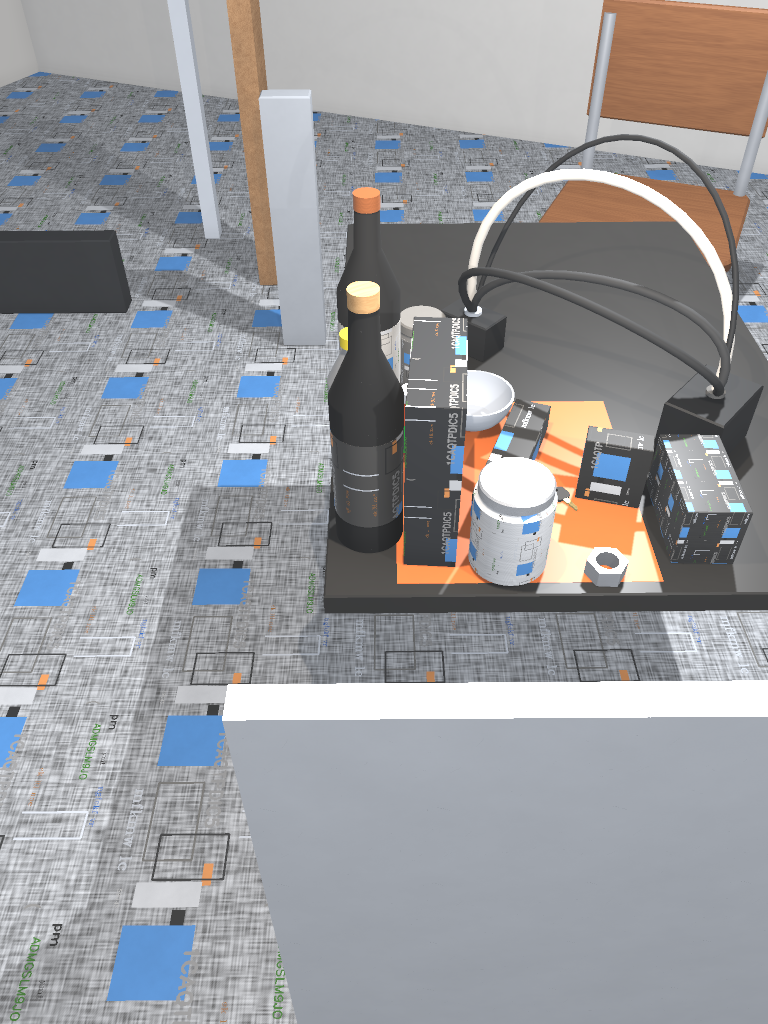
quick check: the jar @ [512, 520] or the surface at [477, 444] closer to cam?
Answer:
jar @ [512, 520]
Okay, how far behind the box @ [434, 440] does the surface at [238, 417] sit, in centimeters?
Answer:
136.8
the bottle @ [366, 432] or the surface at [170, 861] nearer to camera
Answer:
bottle @ [366, 432]
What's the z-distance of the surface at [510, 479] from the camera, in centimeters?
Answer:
83.8
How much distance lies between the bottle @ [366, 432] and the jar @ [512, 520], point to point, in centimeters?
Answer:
16.7
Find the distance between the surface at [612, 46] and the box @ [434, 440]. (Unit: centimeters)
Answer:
162.2
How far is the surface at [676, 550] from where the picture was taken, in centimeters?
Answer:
89.8
